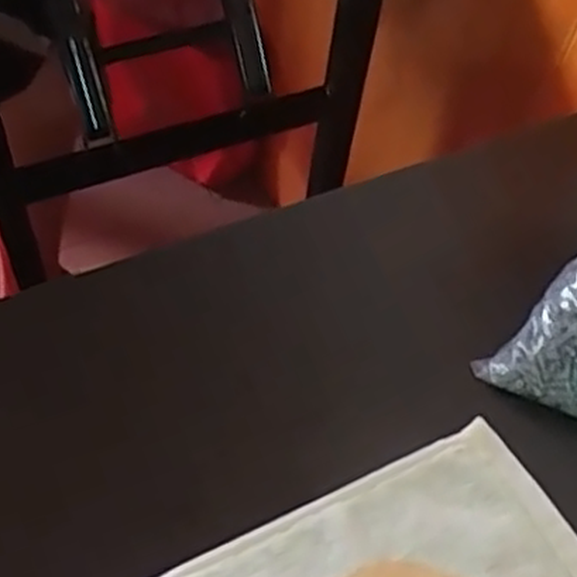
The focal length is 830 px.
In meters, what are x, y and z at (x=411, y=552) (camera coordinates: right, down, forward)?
(0.054, 0.116, 0.368)

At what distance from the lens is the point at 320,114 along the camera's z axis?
87.9 cm

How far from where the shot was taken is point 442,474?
1.278 feet

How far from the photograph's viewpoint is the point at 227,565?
14.04 inches

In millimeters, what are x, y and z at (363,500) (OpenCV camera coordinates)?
(34, 95, 376)

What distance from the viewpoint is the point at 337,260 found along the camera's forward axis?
1.630 ft

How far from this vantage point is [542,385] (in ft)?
1.344

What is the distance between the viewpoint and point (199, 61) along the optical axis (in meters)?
1.295

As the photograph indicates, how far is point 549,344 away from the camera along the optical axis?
0.405m

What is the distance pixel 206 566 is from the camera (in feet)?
1.164

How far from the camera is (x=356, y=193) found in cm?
48.4
